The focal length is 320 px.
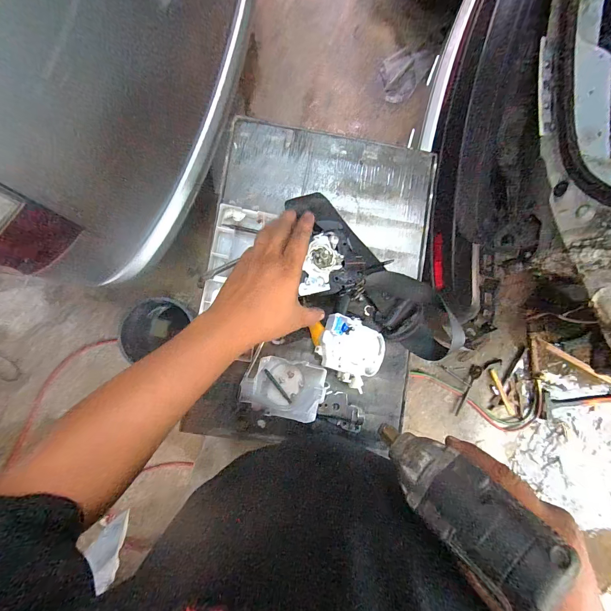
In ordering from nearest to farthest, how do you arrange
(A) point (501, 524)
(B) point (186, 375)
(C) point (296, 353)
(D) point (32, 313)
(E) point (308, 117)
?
(A) point (501, 524) < (B) point (186, 375) < (C) point (296, 353) < (D) point (32, 313) < (E) point (308, 117)

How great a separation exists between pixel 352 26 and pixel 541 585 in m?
2.114

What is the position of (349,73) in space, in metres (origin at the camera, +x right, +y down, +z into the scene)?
(0.219, -1.155, 1.568)

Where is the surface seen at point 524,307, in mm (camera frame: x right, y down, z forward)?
(994, 9, 1429)

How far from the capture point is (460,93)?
95.7cm

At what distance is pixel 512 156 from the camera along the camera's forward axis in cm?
89.8

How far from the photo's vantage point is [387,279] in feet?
1.549

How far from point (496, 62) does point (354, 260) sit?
89.6 centimetres

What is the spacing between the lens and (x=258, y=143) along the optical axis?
0.493 metres

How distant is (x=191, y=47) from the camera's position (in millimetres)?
820

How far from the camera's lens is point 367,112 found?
151.4cm

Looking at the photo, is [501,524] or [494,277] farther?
[494,277]

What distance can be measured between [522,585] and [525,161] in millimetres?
1017

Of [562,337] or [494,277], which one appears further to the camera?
[562,337]

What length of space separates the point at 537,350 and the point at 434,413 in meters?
0.551

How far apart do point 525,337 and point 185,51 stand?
5.468 ft

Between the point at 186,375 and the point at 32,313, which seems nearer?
the point at 186,375

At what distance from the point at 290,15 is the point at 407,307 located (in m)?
1.843

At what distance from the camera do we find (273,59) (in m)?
1.554

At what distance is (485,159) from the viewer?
0.938 m

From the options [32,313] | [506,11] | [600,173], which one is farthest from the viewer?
[32,313]

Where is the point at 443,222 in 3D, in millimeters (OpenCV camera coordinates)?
(421, -254, 962)

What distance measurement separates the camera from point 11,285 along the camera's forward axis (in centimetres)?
122.6
